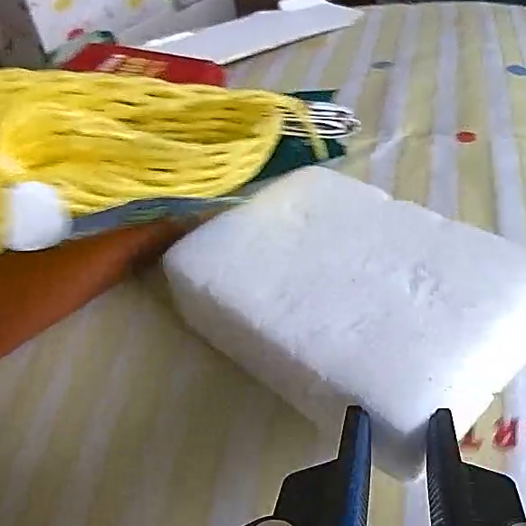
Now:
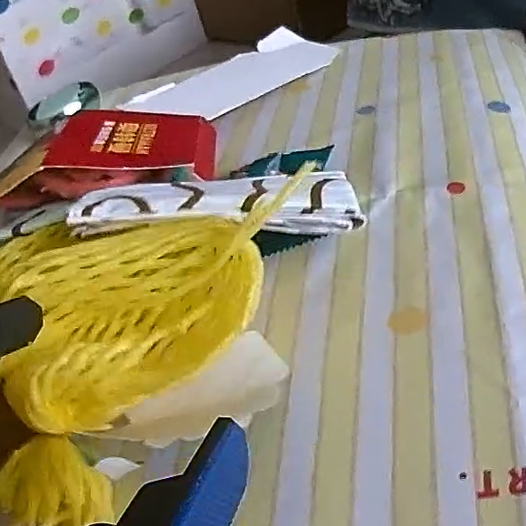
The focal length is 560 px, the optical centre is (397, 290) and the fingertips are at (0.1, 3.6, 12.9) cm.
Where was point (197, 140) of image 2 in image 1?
[205, 74]
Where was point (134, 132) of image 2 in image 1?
[143, 66]
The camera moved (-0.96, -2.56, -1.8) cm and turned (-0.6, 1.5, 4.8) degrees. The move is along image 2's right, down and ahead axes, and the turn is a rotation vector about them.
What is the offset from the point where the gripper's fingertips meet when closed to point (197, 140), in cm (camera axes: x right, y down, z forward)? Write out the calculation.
Same point in image 1: (205, 74)
Lens distortion: too large to triangulate
Estimated depth ≈ 28.1 cm
Right of the camera ≈ -10.8 cm
Down from the camera ≈ -8.1 cm
Offset = (right, down, depth) − fingertips = (-10.8, -8.1, 28.1) − (0.1, 3.6, 12.9) = (-10.9, -11.7, 15.2) cm
Between the fingers? no
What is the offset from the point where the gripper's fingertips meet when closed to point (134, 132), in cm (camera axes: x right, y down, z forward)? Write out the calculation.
Same point in image 1: (143, 66)
Lens distortion: too large to triangulate
Estimated depth ≈ 26.9 cm
Right of the camera ≈ -14.2 cm
Down from the camera ≈ -8.5 cm
Offset = (right, down, depth) − fingertips = (-14.2, -8.5, 26.9) − (0.1, 3.6, 12.9) = (-14.3, -12.1, 14.0) cm
Between the fingers? no
